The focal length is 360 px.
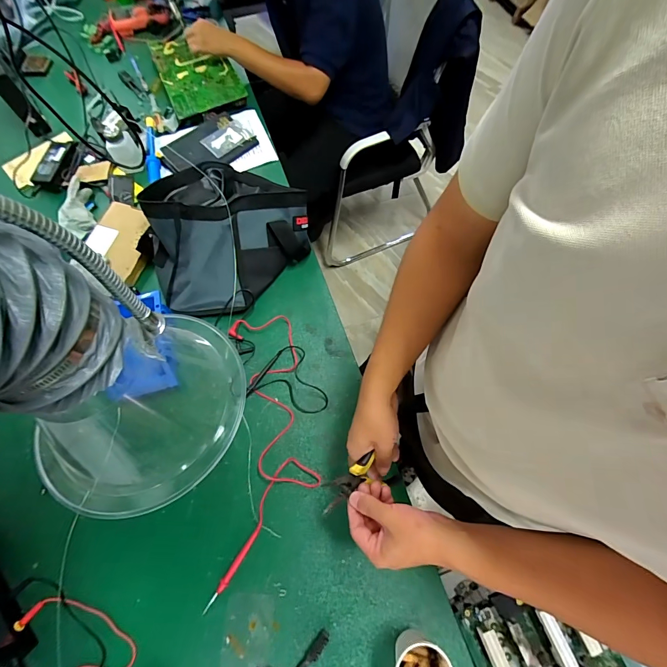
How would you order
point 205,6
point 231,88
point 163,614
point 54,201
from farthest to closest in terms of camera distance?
point 205,6, point 231,88, point 54,201, point 163,614

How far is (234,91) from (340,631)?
1.210m

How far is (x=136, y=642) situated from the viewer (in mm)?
529

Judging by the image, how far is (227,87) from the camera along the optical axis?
97.1cm

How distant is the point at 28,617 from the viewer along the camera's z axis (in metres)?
0.537

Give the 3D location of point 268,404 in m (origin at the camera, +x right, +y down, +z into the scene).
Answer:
(-0.121, 0.134, 0.668)

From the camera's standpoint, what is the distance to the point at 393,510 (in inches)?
16.71

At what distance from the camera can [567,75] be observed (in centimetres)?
19.2

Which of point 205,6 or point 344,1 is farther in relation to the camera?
point 205,6

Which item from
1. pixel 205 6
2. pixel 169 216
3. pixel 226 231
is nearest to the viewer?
pixel 169 216

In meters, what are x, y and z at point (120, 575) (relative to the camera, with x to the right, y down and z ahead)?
(-0.335, 0.381, 0.561)

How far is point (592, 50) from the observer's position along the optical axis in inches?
7.08

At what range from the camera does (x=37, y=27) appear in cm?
107.4

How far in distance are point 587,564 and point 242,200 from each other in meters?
0.749

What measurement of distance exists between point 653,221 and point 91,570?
2.550 ft

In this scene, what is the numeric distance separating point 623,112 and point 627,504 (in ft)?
0.707

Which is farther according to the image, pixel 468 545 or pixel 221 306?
pixel 221 306

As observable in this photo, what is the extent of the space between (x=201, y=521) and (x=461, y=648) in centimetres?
44.0

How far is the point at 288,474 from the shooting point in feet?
2.021

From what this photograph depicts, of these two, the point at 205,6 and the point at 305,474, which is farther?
the point at 205,6

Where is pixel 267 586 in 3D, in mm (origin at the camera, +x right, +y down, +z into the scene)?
(-103, 393, 554)

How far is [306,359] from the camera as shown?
70.5cm

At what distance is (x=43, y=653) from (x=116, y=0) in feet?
5.657
